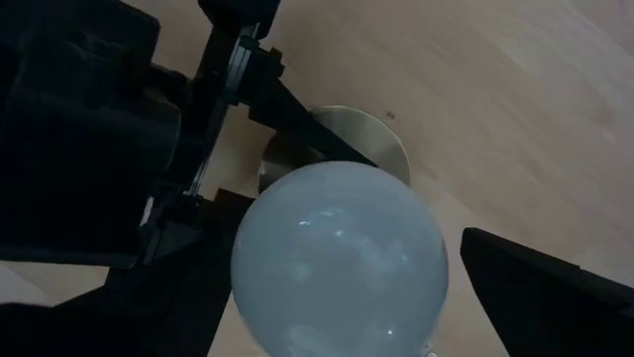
1. Pixel (393, 241) and the bulb at pixel (340, 259): distance?
Options: 2.7 cm | 1.5 cm
1.5 cm
2. Pixel (485, 159) and pixel (570, 167): distance?
Options: 8.9 cm | 5.4 cm
5.4 cm
3. Pixel (275, 217) and pixel (590, 267): distance?
Options: 37.6 cm | 10.5 cm | 24.5 cm | 16.0 cm
24.5 cm
